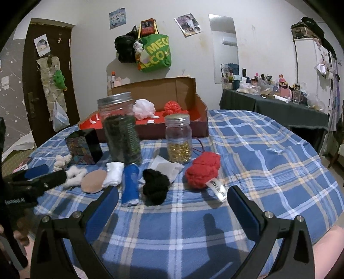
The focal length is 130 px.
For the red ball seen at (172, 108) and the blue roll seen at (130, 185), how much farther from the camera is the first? About 28.4 centimeters
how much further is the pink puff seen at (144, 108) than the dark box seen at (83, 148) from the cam About 20.9 centimeters
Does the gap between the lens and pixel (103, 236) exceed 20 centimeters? No
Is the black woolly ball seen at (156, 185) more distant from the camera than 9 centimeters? Yes
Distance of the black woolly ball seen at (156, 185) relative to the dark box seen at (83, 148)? About 18.0 centimeters
